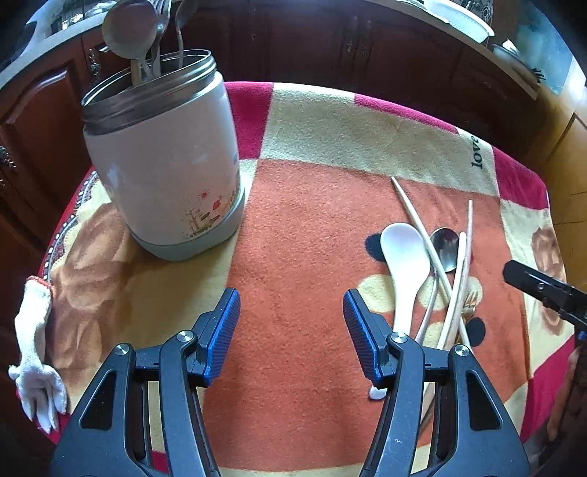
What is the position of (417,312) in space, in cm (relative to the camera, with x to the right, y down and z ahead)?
(10.1, 5.8, 15.4)

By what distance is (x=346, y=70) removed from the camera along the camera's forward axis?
67.1cm

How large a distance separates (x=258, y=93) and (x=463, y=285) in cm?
28.3

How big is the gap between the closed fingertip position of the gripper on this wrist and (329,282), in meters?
0.043

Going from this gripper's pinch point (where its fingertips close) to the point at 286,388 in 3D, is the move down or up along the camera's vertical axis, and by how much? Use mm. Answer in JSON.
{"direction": "down", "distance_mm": 59}

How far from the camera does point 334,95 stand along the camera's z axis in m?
0.221

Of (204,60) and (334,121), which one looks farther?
(334,121)

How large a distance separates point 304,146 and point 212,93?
0.143 meters

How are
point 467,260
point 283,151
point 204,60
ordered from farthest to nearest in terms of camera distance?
point 283,151 → point 467,260 → point 204,60

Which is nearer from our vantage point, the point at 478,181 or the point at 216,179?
the point at 216,179

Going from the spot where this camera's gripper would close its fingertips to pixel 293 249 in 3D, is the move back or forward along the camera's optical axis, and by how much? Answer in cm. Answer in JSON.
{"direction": "forward", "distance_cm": 4.4}

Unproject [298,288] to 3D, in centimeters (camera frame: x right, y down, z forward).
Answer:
(0.5, 3.4, 15.9)

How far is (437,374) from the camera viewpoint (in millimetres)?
62

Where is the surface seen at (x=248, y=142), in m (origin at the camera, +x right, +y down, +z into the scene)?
(-0.045, -0.104, 0.220)

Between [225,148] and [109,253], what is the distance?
0.147 m

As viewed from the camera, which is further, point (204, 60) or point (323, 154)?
point (323, 154)

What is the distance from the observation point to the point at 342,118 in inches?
8.76

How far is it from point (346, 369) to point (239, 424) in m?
0.080

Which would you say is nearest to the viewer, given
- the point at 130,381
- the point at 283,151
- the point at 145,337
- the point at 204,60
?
the point at 130,381

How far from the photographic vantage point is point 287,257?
0.559 feet

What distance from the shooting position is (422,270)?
0.168 m

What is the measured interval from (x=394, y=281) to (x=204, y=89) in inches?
6.90

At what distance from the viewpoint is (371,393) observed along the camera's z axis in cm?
12.0

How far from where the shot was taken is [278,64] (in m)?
0.687

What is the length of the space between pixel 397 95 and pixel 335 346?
3.179ft

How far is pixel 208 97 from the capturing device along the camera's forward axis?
0.300 ft

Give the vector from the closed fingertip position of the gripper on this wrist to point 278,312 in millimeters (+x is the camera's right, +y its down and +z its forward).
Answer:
(-8, 14, 18)
